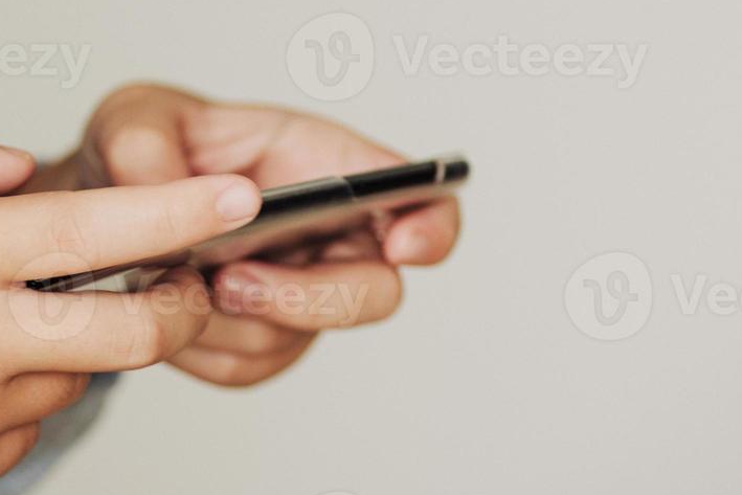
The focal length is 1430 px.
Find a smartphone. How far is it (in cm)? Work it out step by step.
Location: (295, 223)
Endpoints: (32, 288), (469, 170)
Span in the image = sqrt((469 - 32)^2 + (288 - 170)^2) = 453 px
Actual span ≈ 10.2 cm
Depth = focal length * actual span / span in the image = 1430 * 10.2 / 453 = 32.2 cm
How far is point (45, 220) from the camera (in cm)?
25.7
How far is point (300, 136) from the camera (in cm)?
39.6
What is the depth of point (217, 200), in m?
0.263
